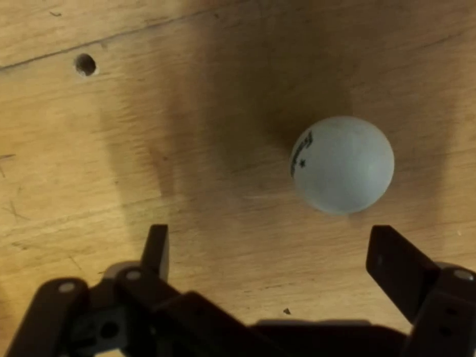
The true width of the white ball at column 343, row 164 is 4cm.
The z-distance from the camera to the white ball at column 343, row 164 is 14cm.
